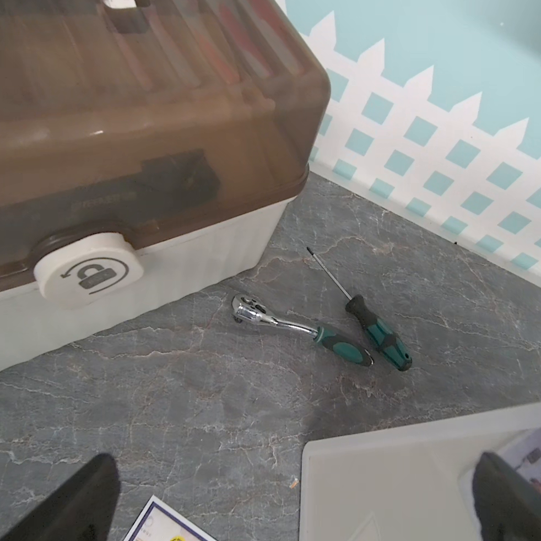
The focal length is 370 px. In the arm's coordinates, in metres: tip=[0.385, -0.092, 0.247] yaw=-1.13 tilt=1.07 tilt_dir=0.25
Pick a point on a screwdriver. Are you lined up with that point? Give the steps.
Screwdriver: pixel (364, 322)
Where the gripper would land, going straight down: (192, 503)
Error right in the picture ≈ 0.154 m
Error up in the picture ≈ 0.154 m
Picture right, in the arm's axes = (cos(yaw), sin(yaw)) = (cos(-1.13), sin(-1.13)) = (0.427, -0.904)
Picture up, in the arm's axes = (-sin(yaw), cos(yaw)) = (0.904, 0.427)
Move = error right * picture right + error up * picture up = 0.154 * (0.427, -0.904) + 0.154 * (0.904, 0.427) = (0.205, -0.073) m
Goal = tip + move = (0.385, -0.092) + (0.205, -0.073) = (0.590, -0.165) m
Length of the move = sqrt(0.205^2 + (-0.073)^2) = 0.218 m
Lined up (within 0.02 m)? 0.218 >= 0.02, so no
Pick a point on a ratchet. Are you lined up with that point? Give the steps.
Ratchet: pixel (286, 326)
Where the gripper would land, going straight down: (192, 503)
Error right in the picture ≈ 0.070 m
Error up in the picture ≈ 0.141 m
Picture right, in the arm's axes = (cos(yaw), sin(yaw)) = (cos(-1.13), sin(-1.13)) = (0.427, -0.904)
Picture up, in the arm's axes = (-sin(yaw), cos(yaw)) = (0.904, 0.427)
Move = error right * picture right + error up * picture up = 0.070 * (0.427, -0.904) + 0.141 * (0.904, 0.427) = (0.157, -0.003) m
Goal = tip + move = (0.385, -0.092) + (0.157, -0.003) = (0.542, -0.095) m
Length of the move = sqrt(0.157^2 + (-0.003)^2) = 0.157 m
Lined up (within 0.02 m)? 0.157 >= 0.02, so no
